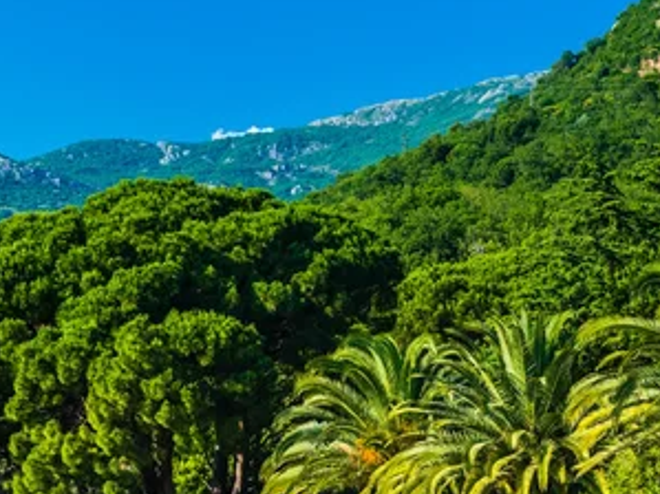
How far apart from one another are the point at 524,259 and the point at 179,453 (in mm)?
16126

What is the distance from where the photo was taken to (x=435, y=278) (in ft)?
172

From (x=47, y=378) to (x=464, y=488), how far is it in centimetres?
1422

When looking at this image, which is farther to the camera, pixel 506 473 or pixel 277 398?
pixel 277 398

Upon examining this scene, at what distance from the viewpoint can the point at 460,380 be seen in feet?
128

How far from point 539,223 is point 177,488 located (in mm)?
32721

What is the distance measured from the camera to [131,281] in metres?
44.3

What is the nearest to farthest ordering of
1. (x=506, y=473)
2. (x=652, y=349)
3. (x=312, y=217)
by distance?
(x=652, y=349), (x=506, y=473), (x=312, y=217)

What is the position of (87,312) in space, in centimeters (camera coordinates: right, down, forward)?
(-747, 201, 4441)

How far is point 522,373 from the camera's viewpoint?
118 feet

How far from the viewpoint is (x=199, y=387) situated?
42.5m

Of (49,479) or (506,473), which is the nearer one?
(506,473)

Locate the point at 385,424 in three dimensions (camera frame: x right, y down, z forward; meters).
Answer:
(1.55, 4.97, 39.96)

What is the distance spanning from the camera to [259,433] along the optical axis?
149 feet

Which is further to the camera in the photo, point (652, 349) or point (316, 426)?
point (316, 426)

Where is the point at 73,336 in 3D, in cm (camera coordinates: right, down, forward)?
(-773, 270, 4358)

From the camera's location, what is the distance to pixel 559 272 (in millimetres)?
47959

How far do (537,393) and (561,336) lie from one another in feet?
11.8

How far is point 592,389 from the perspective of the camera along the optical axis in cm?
3079

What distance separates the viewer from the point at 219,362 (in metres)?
43.2

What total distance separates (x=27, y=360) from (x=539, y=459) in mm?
16717

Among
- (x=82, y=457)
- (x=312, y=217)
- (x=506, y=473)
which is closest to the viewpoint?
(x=506, y=473)

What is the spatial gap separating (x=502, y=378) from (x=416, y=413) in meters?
4.33
